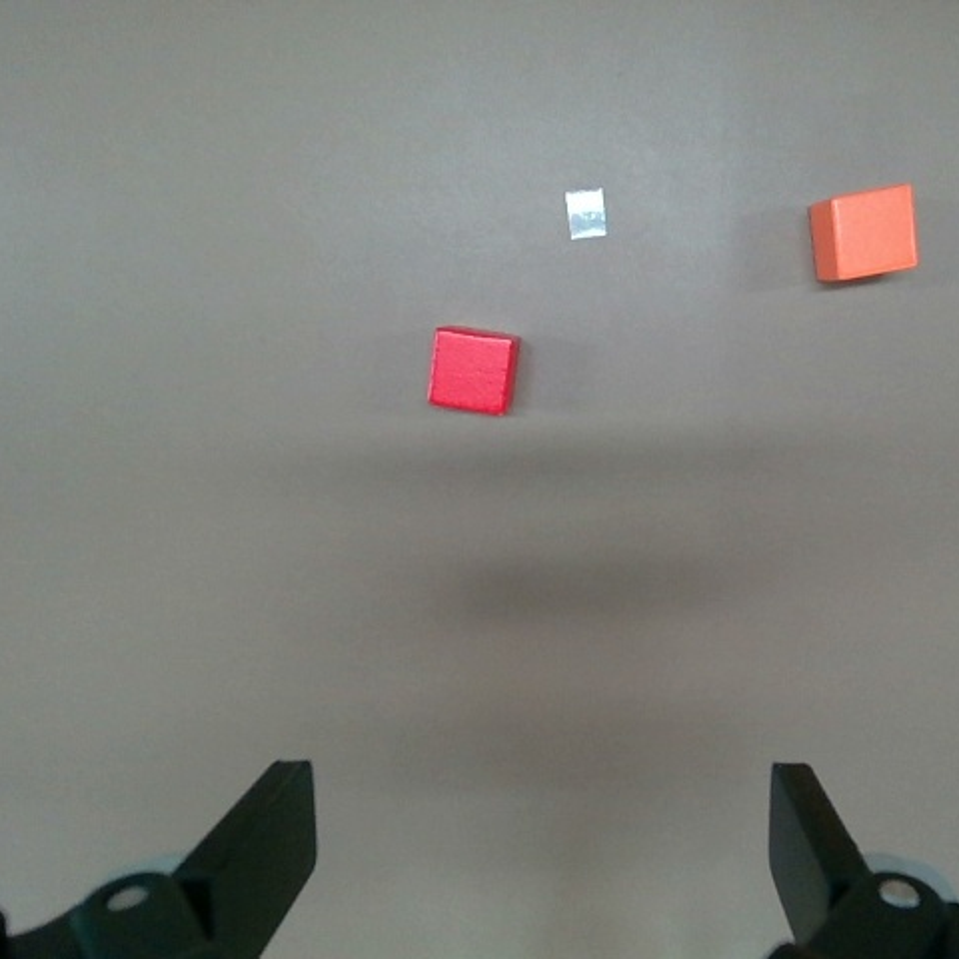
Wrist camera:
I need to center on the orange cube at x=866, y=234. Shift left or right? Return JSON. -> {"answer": "right"}
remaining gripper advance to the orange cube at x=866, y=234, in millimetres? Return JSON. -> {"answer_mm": 318}
